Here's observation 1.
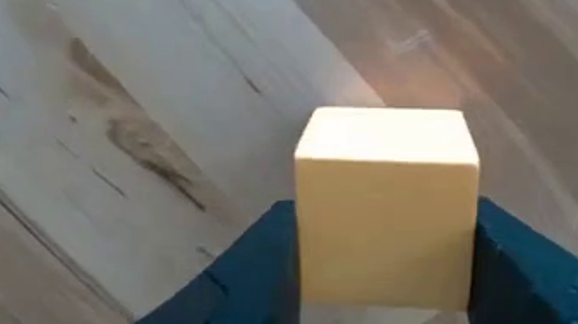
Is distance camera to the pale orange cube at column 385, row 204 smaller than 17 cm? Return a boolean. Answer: True
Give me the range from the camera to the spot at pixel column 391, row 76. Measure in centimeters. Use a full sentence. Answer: The spot at pixel column 391, row 76 is at a depth of 11.6 cm.
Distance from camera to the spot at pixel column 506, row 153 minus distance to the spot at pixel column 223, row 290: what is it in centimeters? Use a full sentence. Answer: How much farther the spot at pixel column 506, row 153 is than the spot at pixel column 223, row 290 from the camera: 4.4 cm.
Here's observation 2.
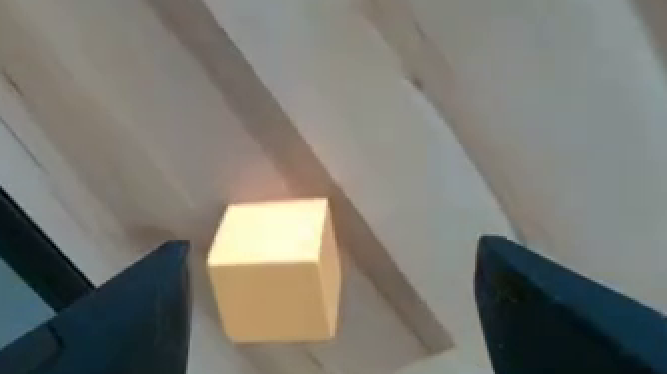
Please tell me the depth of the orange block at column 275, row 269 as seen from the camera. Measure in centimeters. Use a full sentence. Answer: The distance between the lens and the orange block at column 275, row 269 is 17.8 cm.
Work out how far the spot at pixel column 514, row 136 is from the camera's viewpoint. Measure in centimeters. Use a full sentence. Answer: The scene depth at the spot at pixel column 514, row 136 is 18.5 cm.
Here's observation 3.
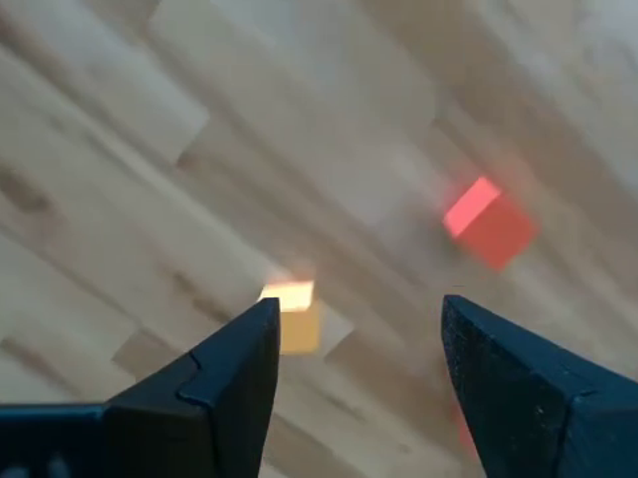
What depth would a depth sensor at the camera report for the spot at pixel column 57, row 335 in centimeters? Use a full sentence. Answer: Relative to the camera, the spot at pixel column 57, row 335 sits at a depth of 28.6 cm.
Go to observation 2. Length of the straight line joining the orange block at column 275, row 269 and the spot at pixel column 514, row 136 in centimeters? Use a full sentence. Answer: The segment joining the orange block at column 275, row 269 and the spot at pixel column 514, row 136 has a length of 7.5 cm.
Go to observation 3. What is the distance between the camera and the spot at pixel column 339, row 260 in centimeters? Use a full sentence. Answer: From where the picture was taken, the spot at pixel column 339, row 260 is about 25.5 cm away.
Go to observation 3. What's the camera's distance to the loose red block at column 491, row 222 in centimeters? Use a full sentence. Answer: Looking through the camera, the loose red block at column 491, row 222 is about 20.8 cm away.
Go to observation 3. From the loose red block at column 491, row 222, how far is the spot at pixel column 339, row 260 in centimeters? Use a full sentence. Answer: The distance of the loose red block at column 491, row 222 from the spot at pixel column 339, row 260 is about 8.8 cm.
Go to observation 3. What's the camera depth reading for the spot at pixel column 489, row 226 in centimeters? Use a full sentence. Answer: The range from the camera to the spot at pixel column 489, row 226 is 20.8 cm.
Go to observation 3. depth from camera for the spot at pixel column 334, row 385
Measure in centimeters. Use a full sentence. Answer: The spot at pixel column 334, row 385 has a depth from the camera of 28.9 cm.
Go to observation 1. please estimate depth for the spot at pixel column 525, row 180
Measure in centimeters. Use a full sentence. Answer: Seen from the camera, the spot at pixel column 525, row 180 lies at a depth of 11.7 cm.
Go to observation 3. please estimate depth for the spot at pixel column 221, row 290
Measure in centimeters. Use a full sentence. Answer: As far as I can tell, the spot at pixel column 221, row 290 is 26.6 cm from the camera.
